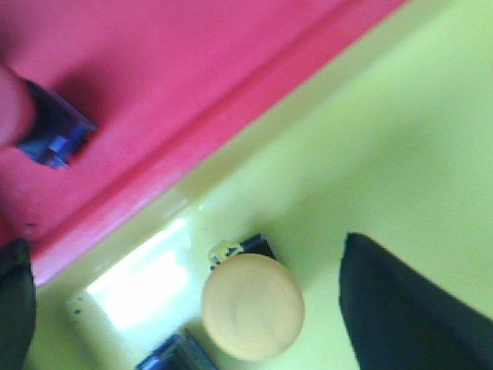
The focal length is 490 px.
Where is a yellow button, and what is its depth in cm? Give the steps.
Pixel: (253, 305)
Edge pixels: (200, 310), (299, 287)
Apparent size = sqrt((299 - 200)**2 + (310 - 287)**2) = 102 px
True size ~ 3.8 cm
Distance from the camera = focal length * true size / apparent size = 490 * 3.8 / 102 = 18.3 cm
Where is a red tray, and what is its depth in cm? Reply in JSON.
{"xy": [169, 21], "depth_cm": 27.5}
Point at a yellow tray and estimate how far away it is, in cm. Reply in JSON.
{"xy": [410, 121], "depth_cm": 25.1}
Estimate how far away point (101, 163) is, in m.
0.273
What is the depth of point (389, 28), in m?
0.248
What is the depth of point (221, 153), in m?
0.241
